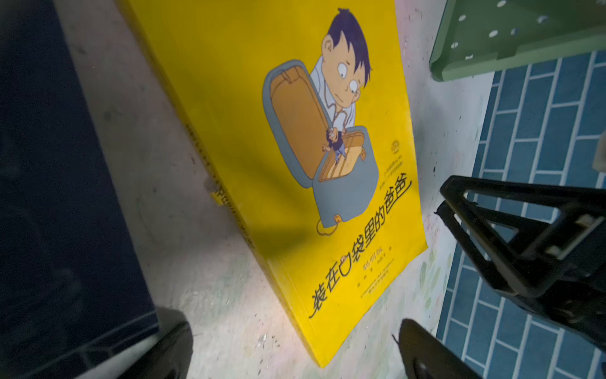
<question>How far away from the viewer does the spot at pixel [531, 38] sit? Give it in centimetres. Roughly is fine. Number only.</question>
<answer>17</answer>
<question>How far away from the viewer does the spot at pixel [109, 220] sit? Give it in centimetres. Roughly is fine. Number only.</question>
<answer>7</answer>
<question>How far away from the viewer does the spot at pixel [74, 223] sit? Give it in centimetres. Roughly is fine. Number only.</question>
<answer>6</answer>
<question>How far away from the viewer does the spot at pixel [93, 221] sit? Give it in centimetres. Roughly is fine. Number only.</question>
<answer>7</answer>
